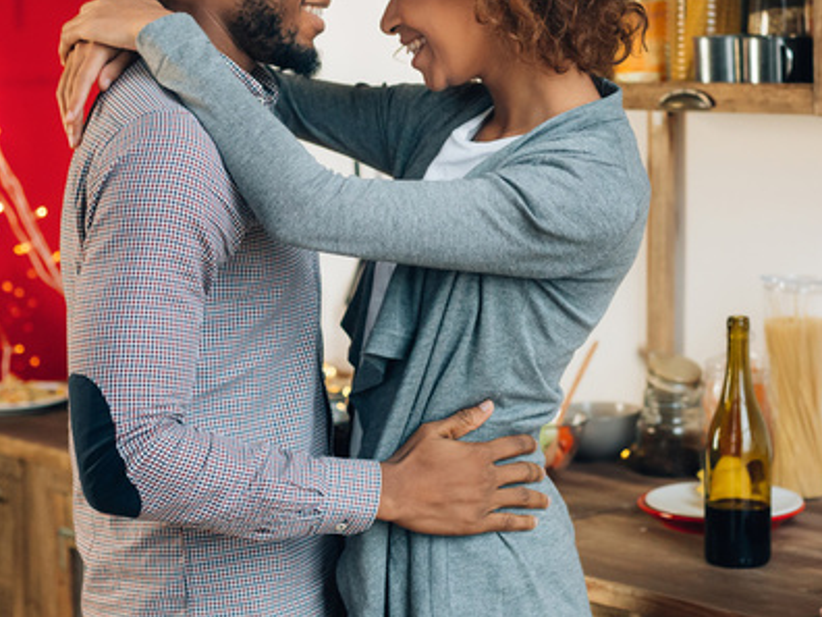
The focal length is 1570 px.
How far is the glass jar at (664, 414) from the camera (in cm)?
247.9
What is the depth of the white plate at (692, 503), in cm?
222.1
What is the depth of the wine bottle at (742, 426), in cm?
201.8
